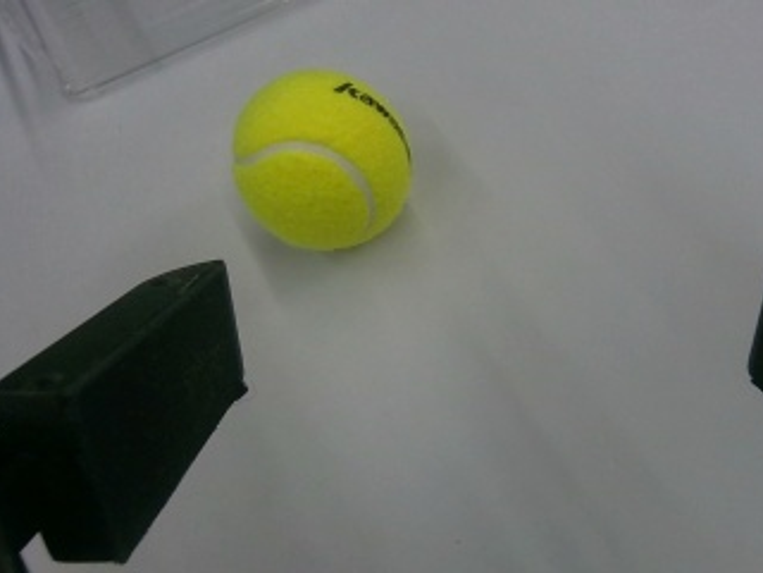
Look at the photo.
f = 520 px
<question>how wide is the yellow-green tennis ball at x=323, y=156, more than 30 mm?</question>
<answer>yes</answer>
<question>What is the depth value of the yellow-green tennis ball at x=323, y=156? (Unit: millimetres)</question>
<answer>168 mm</answer>
